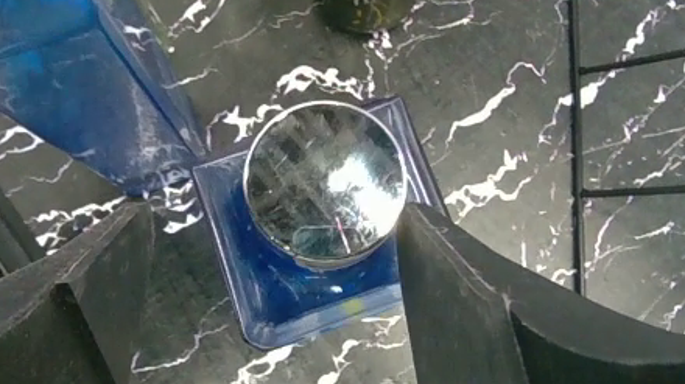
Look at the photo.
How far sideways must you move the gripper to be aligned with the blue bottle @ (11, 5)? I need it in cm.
left: 7.7
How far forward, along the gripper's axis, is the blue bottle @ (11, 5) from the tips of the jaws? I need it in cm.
7.6
